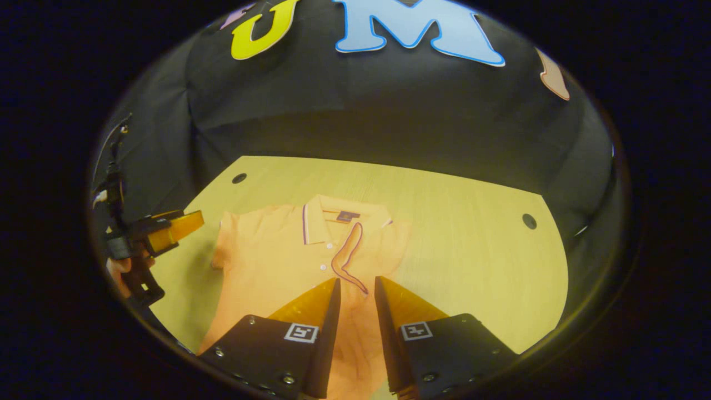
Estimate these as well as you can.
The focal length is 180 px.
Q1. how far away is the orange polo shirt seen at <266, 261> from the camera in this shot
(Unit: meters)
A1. Around 0.272 meters

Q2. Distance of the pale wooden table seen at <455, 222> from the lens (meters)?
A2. Around 0.332 meters

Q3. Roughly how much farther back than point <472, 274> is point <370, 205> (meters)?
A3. Around 0.134 meters

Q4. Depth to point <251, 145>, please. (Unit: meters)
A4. Around 0.576 meters

